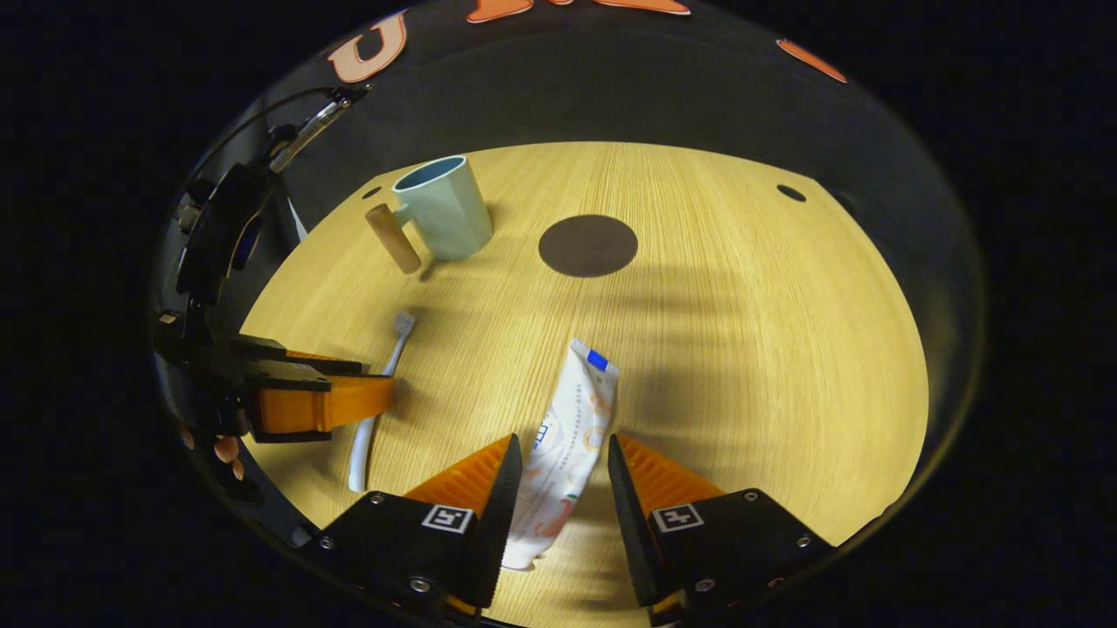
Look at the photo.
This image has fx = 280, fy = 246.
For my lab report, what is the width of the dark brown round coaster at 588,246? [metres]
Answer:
The real width of the dark brown round coaster at 588,246 is roughly 0.098 m.
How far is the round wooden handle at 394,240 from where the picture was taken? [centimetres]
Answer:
Measured from the camera, the round wooden handle at 394,240 is 20.7 cm away.
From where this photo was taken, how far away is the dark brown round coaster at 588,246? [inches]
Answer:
From where the picture was taken, the dark brown round coaster at 588,246 is about 10.2 in away.
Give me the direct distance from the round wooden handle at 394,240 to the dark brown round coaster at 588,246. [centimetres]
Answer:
The segment joining the round wooden handle at 394,240 and the dark brown round coaster at 588,246 has a length of 18.5 cm.
